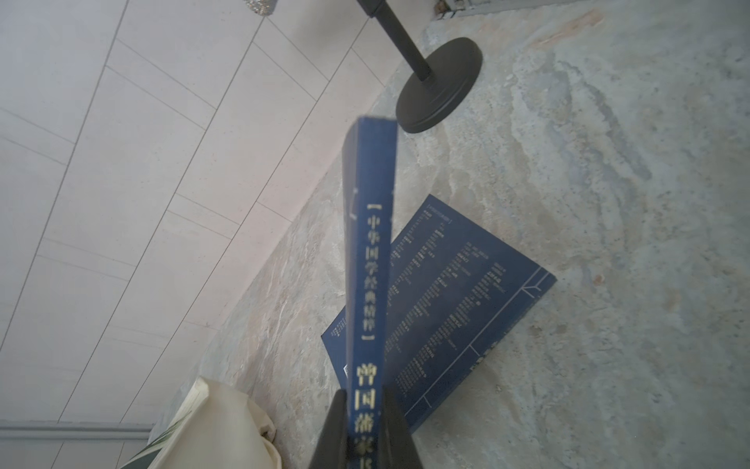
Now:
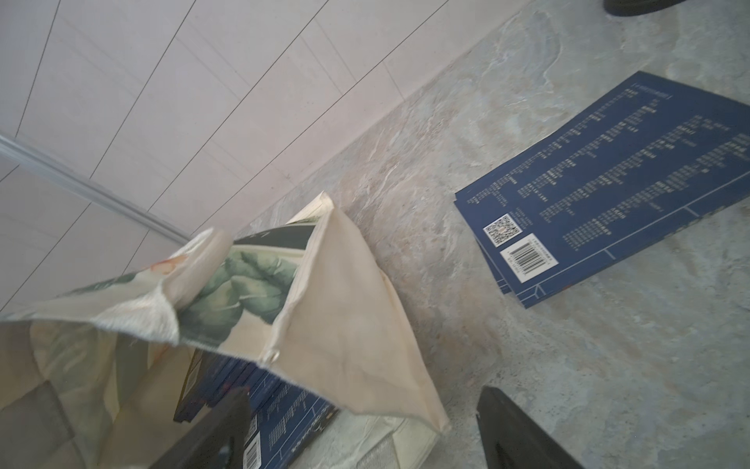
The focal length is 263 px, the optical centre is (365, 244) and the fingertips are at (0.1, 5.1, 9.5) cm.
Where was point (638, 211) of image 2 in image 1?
[441, 349]
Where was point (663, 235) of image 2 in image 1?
[461, 378]
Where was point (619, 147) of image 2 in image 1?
[424, 274]
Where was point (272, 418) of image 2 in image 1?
out of view
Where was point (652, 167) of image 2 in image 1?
[445, 298]
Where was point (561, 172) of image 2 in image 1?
[390, 300]
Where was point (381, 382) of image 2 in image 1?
out of view
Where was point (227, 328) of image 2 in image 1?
out of view
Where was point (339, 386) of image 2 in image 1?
out of view
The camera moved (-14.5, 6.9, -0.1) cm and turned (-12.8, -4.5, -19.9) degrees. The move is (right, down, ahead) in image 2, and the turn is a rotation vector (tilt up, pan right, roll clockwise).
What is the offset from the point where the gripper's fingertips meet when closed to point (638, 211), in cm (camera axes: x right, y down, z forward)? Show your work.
Same point in image 1: (441, 349)
Lens distortion: small
With the camera's turn undone = (441, 349) rotated by (12.8, 4.5, 19.9) degrees = (428, 309)
Parallax in x = 428 − 638 = -210 px
Pixels from centre = 428 − 365 = 63 px
Depth = (focal length × move right − pixels from centre × move ahead) / parallax = (263 × (-14.5) − 63 × (-0.1)) / (-210) = (-3813.5 − (-6.3)) / (-210) = -3807.2 / (-210) = 18.1 cm
Right of the camera = (x − centre x) × depth / focal length = (638 − 365) × 18.1 / 263 = 18.8 cm
Down from the camera = (y − centre y) × depth / focal length = (211 − 244) × 18.1 / 263 = -2.3 cm
From the fingertips = (right, down, depth) − fingertips = (18.8, -2.3, 18.1) − (0.1, 5.1, 9.5) = (18.7, -7.4, 8.6) cm
If I closed now, would that point be between the fingertips? no
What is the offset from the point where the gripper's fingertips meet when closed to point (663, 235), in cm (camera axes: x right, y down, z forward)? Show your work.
Same point in image 1: (461, 378)
Lens distortion: small
With the camera's turn undone = (461, 378) rotated by (12.8, 4.5, 19.9) degrees = (436, 339)
Parallax in x = 436 − 663 = -227 px
Pixels from centre = 436 − 365 = 71 px
Depth = (focal length × move right − pixels from centre × move ahead) / parallax = (263 × (-14.5) − 71 × (-0.1)) / (-227) = (-3813.5 − (-7.1)) / (-227) = -3806.4 / (-227) = 16.8 cm
Right of the camera = (x − centre x) × depth / focal length = (663 − 365) × 16.8 / 263 = 19.0 cm
Down from the camera = (y − centre y) × depth / focal length = (235 − 244) × 16.8 / 263 = -0.6 cm
From the fingertips = (right, down, depth) − fingertips = (19.0, -0.6, 16.8) − (0.1, 5.1, 9.5) = (18.9, -5.7, 7.3) cm
If I closed now, would that point be between the fingertips? no
